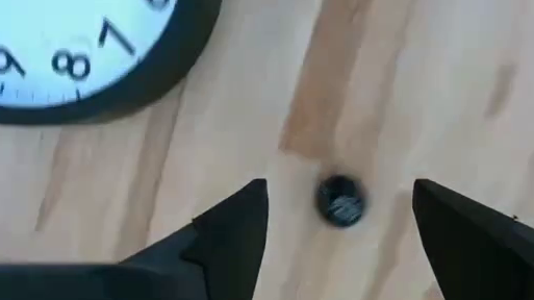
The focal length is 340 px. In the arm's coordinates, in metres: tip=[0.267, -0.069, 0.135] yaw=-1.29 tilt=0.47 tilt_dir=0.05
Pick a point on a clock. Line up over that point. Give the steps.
Clock: at (97, 15)
Where the gripper would land: (305, 186)
Offset right in the picture: about -0.132 m
Offset up in the picture: about 0.106 m
Picture right, in the arm's axes = (cos(yaw), sin(yaw)) = (cos(-1.29), sin(-1.29)) = (0.277, -0.961)
Picture up, in the arm's axes = (-sin(yaw), cos(yaw)) = (0.961, 0.277)
Move = offset right * picture right + offset up * picture up = -0.132 * (0.277, -0.961) + 0.106 * (0.961, 0.277) = (0.065, 0.156) m
New position = tip + move = (0.267, -0.069) + (0.065, 0.156) = (0.332, 0.087) m
Distance to move = sqrt(0.065^2 + 0.156^2) = 0.169 m
Lined up to begin with (within 0.02 m)? 0.169 >= 0.02, so no
